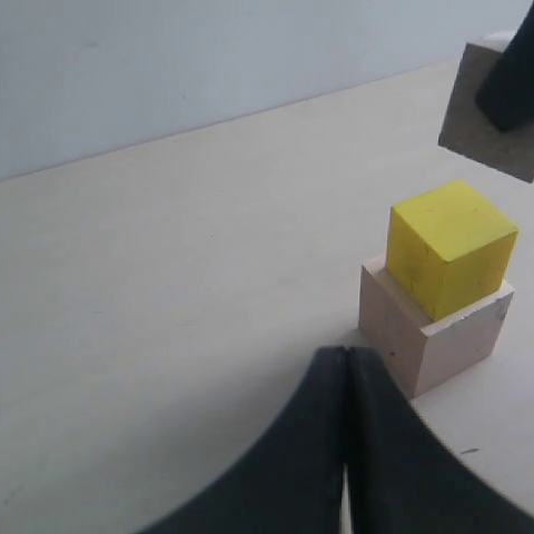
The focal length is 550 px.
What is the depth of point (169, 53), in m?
0.596
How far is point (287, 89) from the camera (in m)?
0.705
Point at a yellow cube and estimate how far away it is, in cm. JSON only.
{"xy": [451, 241], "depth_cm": 33.6}
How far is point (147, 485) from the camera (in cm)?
36.4
